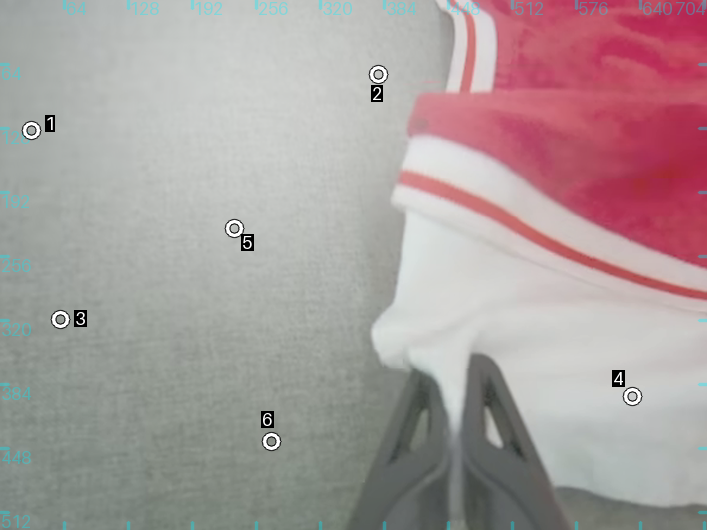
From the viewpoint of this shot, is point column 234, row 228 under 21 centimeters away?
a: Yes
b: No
a
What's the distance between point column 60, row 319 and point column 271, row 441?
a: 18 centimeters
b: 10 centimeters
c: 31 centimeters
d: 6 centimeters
d
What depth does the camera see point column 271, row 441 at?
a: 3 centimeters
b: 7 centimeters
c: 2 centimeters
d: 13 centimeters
d
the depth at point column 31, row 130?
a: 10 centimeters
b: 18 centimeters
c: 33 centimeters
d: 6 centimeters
b
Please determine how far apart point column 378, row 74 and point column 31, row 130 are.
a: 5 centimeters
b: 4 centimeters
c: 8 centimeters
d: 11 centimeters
d
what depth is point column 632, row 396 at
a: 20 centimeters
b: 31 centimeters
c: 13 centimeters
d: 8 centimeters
c
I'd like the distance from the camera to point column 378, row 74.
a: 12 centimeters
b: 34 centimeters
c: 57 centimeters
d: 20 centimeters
d
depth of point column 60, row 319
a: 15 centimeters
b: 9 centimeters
a
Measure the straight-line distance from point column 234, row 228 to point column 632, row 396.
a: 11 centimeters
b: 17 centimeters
a
